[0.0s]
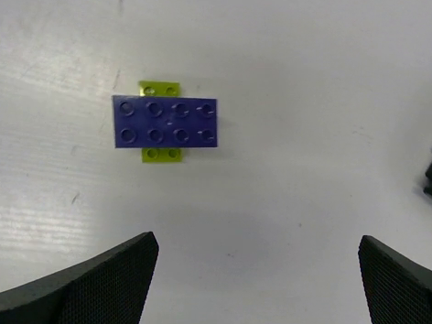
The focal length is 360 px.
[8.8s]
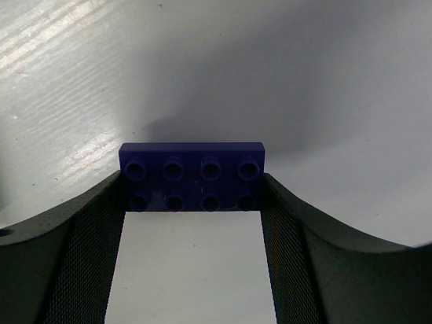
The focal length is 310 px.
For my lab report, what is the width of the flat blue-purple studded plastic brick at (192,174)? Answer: 3.1cm wide.
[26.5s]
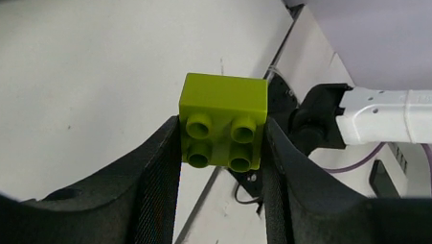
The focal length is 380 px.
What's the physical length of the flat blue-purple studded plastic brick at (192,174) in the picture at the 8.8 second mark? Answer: I'd guess 6.0cm.
